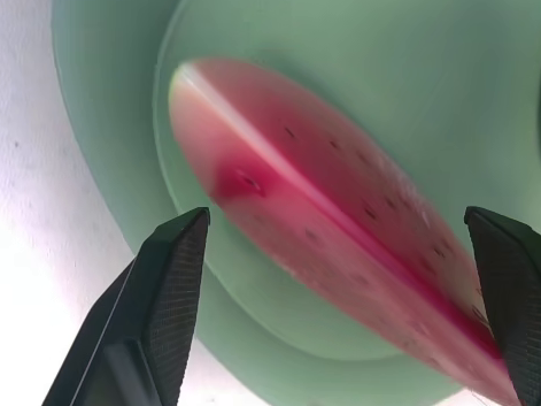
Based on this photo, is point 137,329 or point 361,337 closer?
point 137,329

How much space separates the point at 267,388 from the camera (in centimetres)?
17.1

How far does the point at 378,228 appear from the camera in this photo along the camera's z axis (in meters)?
0.105

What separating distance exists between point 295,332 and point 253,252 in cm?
3.7

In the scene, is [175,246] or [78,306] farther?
[78,306]

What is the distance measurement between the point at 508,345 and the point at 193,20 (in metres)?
0.119

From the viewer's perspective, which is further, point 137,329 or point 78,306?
point 78,306

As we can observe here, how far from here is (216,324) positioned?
161mm

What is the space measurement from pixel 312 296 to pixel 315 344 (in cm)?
2.1

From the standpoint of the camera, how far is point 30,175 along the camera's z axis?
136 mm

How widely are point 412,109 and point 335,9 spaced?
0.136 ft

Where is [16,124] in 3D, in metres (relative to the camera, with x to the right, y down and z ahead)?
(-0.072, -0.022, 0.132)

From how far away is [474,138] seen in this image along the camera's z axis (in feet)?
0.512

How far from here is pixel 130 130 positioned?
137mm

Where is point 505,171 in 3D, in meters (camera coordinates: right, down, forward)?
(0.088, -0.012, 0.162)

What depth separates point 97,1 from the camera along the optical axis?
0.125 m

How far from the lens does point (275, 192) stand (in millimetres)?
107

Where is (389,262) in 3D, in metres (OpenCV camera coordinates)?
(0.027, 0.014, 0.101)

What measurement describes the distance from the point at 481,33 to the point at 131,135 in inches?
4.63

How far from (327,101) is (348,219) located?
5.5 centimetres

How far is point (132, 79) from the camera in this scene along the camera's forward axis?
0.437ft
